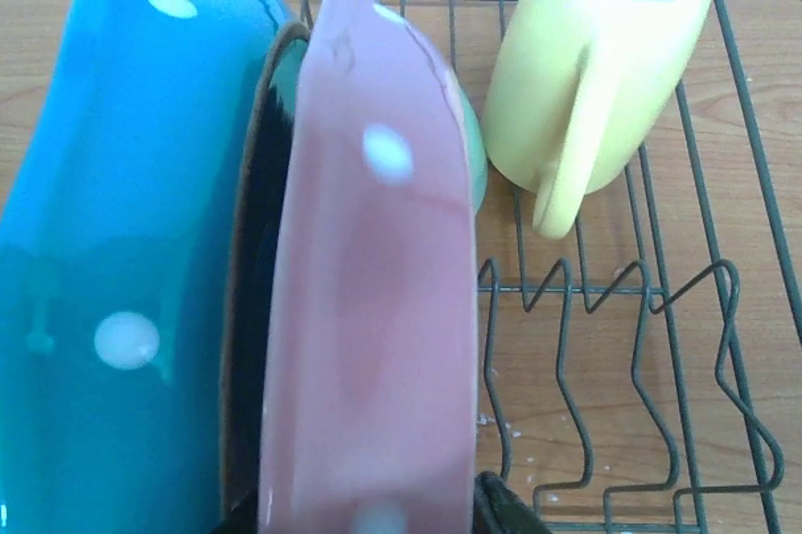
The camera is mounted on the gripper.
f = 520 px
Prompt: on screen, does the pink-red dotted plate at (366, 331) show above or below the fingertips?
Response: above

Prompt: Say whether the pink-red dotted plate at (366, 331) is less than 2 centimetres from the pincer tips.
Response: no

